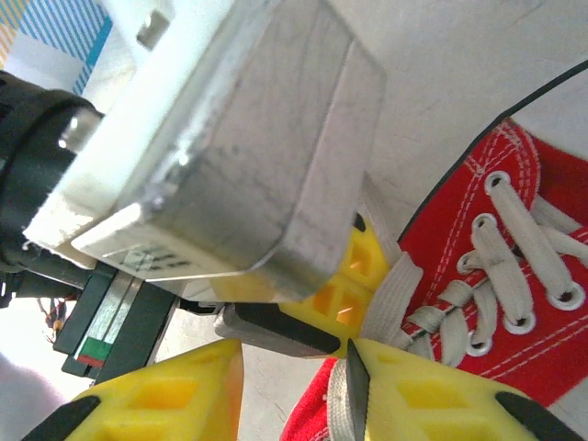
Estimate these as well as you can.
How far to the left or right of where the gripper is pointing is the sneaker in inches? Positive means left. -2.7
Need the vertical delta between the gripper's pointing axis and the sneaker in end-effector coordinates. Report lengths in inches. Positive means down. -0.3
